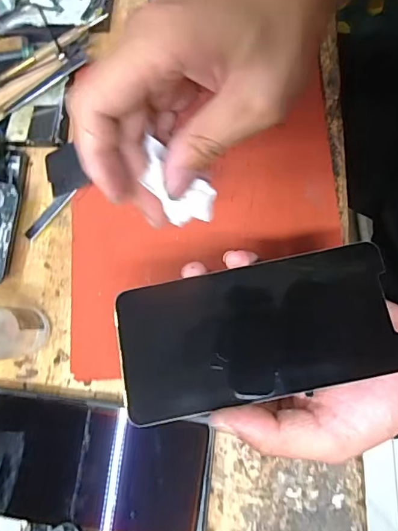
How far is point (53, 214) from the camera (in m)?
0.367
